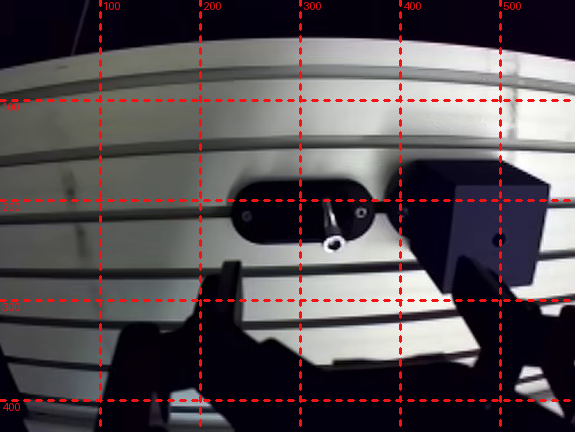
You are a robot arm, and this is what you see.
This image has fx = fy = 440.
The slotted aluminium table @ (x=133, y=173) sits 309 millimetres from the camera.
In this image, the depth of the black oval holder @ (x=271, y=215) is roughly 309 millimetres.
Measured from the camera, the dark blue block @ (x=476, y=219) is 259 millimetres away.
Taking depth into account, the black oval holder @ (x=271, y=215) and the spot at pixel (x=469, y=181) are 137 millimetres apart.
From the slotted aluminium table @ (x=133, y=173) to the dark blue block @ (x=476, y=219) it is 240 millimetres.
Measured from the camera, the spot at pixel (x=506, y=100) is 303 millimetres away.
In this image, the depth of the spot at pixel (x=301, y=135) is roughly 306 millimetres.
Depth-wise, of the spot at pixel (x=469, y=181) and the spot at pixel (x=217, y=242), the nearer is the spot at pixel (x=469, y=181).
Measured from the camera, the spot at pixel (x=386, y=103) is 301 millimetres away.
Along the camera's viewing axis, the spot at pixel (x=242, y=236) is 315 millimetres out.
